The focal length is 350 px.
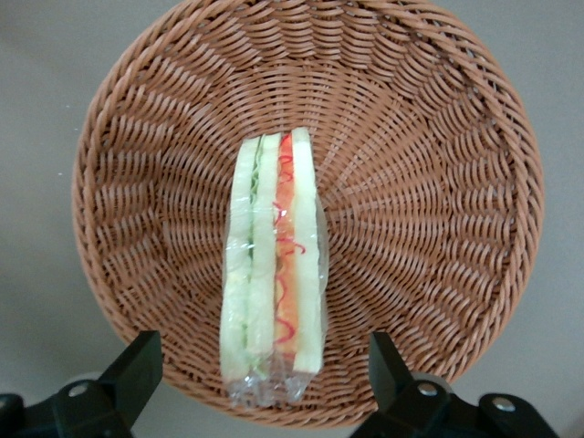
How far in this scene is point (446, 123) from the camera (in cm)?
23.1

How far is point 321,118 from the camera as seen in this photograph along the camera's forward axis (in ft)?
0.80

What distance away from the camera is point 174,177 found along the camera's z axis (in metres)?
0.26

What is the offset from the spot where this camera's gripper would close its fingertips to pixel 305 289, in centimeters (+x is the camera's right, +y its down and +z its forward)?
(1.7, -2.0, 1.3)

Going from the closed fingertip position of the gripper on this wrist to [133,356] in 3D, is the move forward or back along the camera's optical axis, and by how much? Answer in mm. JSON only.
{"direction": "back", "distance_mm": 39}

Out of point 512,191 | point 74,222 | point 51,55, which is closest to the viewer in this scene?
point 512,191

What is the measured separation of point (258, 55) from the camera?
0.24 meters

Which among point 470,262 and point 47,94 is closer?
point 470,262

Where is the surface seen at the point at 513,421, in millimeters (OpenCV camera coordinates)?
(56, 50, 89)

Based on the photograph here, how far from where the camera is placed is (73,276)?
29.6 centimetres

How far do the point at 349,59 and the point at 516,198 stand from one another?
0.448 ft

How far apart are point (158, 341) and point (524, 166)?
0.21 m

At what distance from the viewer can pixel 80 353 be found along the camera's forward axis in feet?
1.03

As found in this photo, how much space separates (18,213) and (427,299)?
33.2 centimetres

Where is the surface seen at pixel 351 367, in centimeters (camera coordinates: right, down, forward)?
(4.3, 10.9, 26.8)

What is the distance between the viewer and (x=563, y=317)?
28.1 centimetres

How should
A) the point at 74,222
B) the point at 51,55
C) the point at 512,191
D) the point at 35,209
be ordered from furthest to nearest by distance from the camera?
1. the point at 35,209
2. the point at 51,55
3. the point at 74,222
4. the point at 512,191

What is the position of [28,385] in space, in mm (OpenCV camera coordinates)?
(-244, 148, 323)

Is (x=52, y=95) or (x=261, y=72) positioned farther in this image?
(x=52, y=95)

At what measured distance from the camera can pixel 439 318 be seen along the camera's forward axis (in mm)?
251

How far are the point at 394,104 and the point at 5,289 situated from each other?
0.35 metres

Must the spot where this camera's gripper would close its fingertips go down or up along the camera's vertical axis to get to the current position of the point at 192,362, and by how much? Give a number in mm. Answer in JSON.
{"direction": "down", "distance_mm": 50}

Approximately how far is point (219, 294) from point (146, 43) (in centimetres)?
17.9

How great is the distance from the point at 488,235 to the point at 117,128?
0.25 m

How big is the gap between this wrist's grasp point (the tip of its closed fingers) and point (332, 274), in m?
0.11

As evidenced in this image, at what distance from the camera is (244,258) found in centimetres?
18.6

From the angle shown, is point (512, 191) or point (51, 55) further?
point (51, 55)
